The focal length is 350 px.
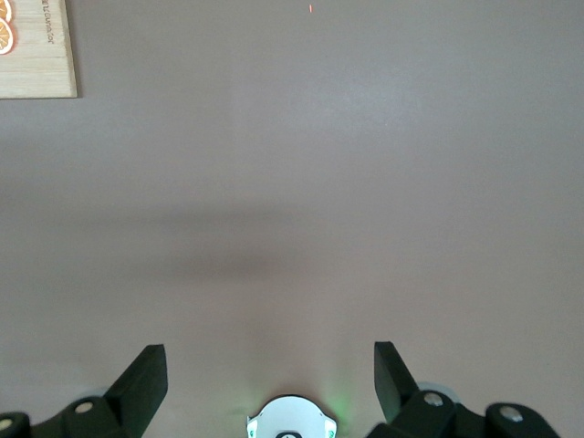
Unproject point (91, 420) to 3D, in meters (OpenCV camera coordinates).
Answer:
(-0.057, 0.056, 0.098)

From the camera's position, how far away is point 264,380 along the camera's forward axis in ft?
2.408

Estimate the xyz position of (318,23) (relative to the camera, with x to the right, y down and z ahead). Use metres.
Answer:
(0.041, -0.328, 0.584)

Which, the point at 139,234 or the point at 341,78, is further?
the point at 139,234

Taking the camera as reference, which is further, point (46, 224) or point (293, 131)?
point (46, 224)

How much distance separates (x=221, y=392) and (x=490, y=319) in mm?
568

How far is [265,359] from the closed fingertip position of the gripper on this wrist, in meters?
0.605

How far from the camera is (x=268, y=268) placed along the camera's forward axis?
0.680 meters

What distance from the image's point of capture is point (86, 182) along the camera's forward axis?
65.4cm

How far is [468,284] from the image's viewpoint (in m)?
0.673

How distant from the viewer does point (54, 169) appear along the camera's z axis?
0.651 meters

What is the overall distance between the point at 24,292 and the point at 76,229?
0.183 meters

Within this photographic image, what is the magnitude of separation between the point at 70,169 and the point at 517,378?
0.967 meters

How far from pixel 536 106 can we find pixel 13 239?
0.996m

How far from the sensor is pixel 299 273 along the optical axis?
0.680 meters

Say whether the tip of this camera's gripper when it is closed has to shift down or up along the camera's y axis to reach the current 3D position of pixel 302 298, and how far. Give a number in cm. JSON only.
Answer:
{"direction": "down", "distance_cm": 9.3}

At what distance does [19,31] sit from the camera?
0.599m

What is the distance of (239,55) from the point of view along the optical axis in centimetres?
59.9

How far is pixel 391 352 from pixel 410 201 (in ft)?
1.780

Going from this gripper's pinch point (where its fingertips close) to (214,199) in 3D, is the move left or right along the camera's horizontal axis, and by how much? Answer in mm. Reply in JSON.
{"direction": "left", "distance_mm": 136}

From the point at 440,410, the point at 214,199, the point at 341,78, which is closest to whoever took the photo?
the point at 440,410

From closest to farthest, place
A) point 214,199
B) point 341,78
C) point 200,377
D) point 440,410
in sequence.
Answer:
point 440,410 < point 341,78 < point 214,199 < point 200,377

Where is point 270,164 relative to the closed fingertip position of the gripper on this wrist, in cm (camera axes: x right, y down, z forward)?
(-3.2, -16.0, 47.3)

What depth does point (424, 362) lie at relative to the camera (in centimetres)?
71.2

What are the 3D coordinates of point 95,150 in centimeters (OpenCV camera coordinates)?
(-36.4, -12.9, 64.1)

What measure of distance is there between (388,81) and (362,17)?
11.1cm

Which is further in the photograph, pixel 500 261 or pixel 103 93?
pixel 500 261
